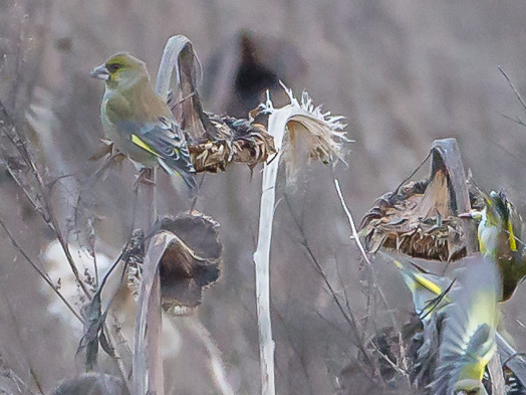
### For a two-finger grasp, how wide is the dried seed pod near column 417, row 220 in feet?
about 0.3 ft

